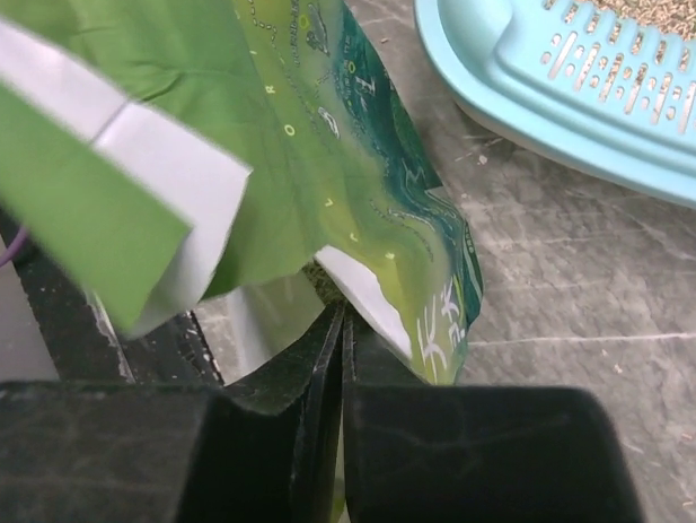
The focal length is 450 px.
When you look at this photo, can you tell me which of the two, the surface at x=657, y=181 or the surface at x=456, y=158, is positioned farther away from the camera that took it?
The surface at x=456, y=158.
Could you work out the distance between the surface at x=456, y=158 and the surface at x=96, y=138, in cm?
30.8 centimeters.
How far does the camera sit from the surface at x=489, y=243, in cm?
33.3 centimeters.
